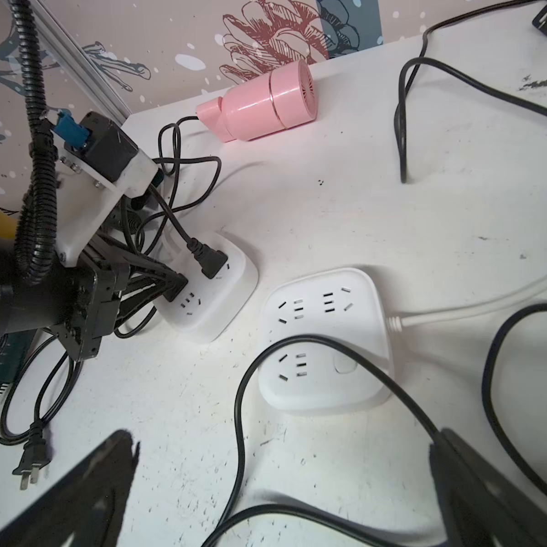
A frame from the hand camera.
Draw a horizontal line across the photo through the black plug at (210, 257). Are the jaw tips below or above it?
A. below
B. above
A.
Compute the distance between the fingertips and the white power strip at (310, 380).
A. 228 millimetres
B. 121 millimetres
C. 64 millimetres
B.
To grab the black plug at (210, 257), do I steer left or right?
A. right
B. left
B.
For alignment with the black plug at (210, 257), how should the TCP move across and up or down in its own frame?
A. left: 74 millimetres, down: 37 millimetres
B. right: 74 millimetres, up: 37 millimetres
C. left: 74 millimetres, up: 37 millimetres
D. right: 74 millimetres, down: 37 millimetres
A.
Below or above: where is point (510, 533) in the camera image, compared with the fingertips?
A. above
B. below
B.
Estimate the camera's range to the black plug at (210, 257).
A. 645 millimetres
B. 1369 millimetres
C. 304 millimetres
C.
